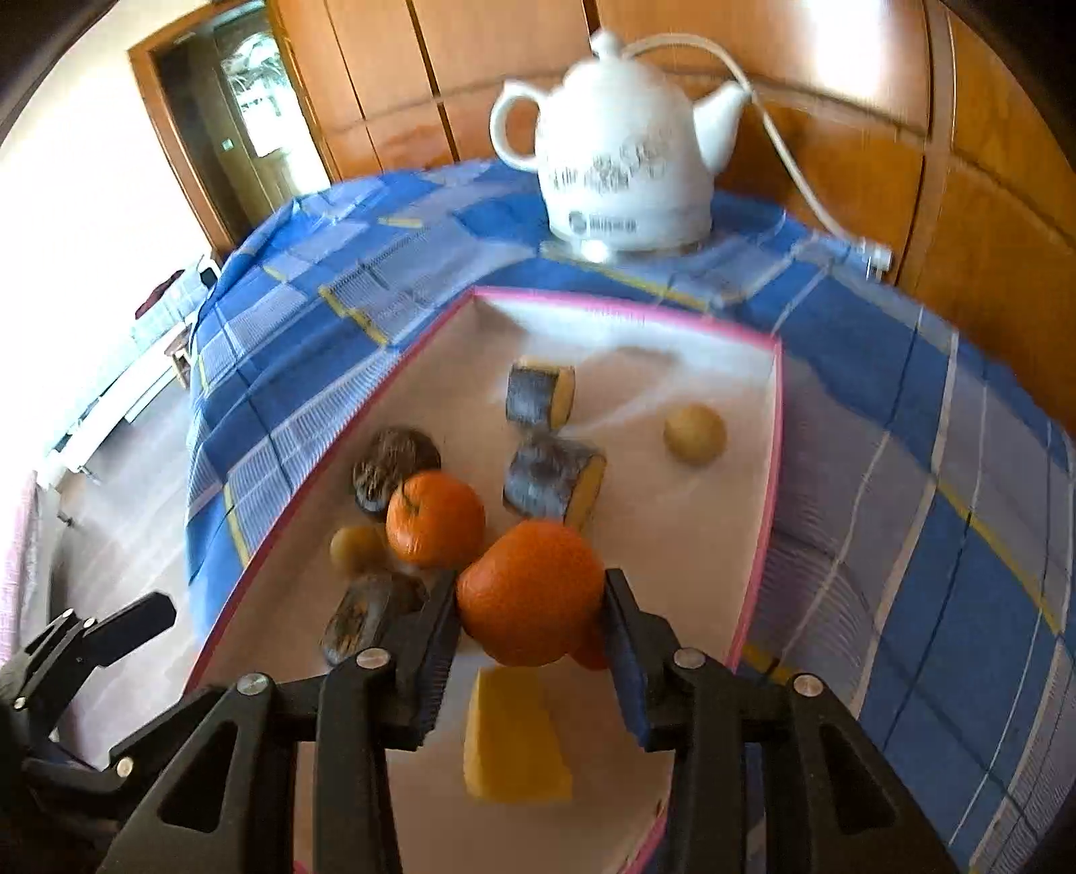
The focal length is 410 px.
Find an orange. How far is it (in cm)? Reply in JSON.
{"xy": [532, 592], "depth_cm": 9.2}
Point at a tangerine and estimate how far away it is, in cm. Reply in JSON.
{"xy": [436, 518], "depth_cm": 14.4}
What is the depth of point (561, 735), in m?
0.122
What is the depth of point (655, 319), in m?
0.202
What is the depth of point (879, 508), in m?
0.147
